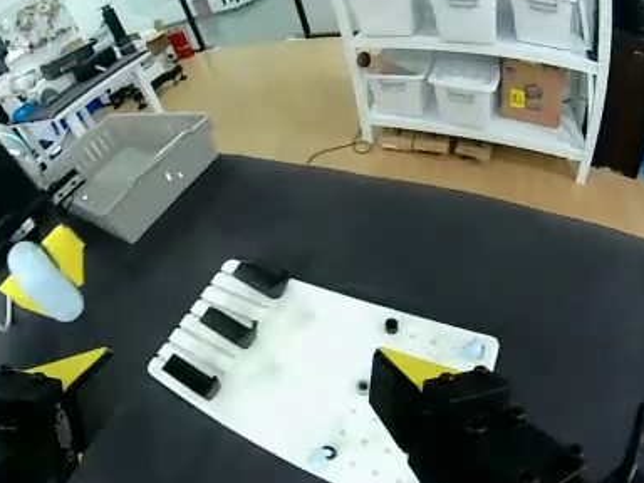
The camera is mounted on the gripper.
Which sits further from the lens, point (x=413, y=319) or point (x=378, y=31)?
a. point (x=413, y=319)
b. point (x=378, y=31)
b.

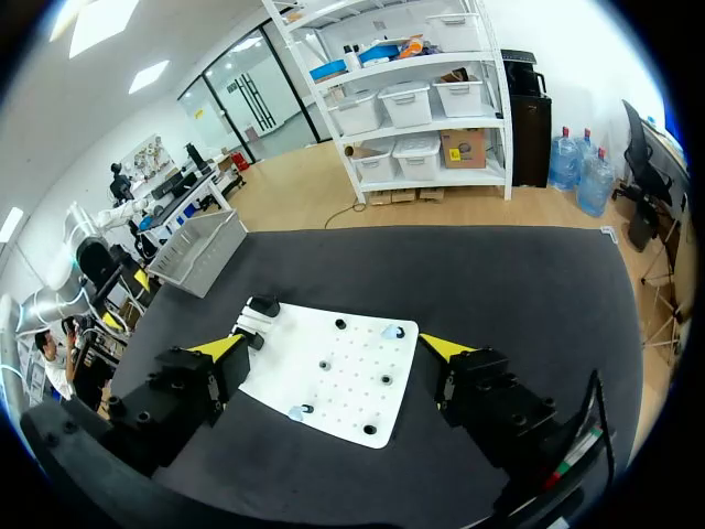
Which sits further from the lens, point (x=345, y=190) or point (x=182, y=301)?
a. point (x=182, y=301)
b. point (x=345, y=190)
b.

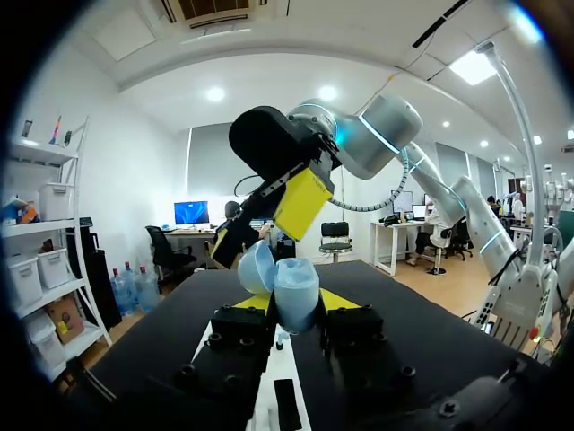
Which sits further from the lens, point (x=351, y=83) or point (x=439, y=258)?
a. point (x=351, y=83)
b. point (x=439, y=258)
b.

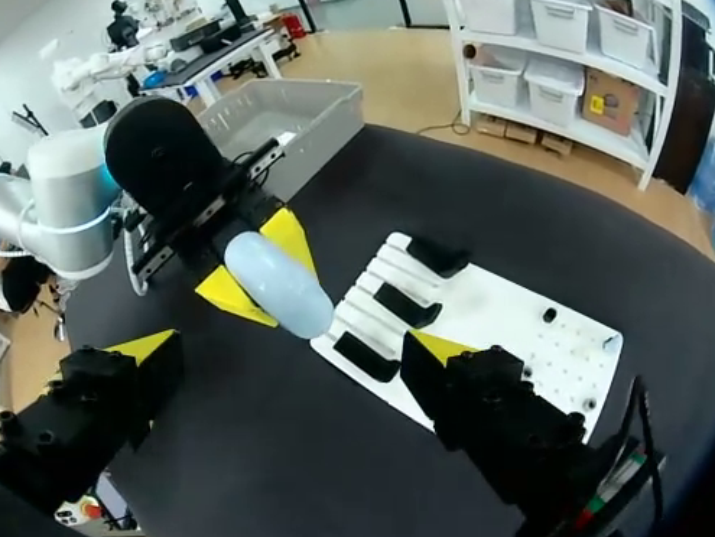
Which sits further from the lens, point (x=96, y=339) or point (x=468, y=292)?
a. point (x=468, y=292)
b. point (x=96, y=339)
b.

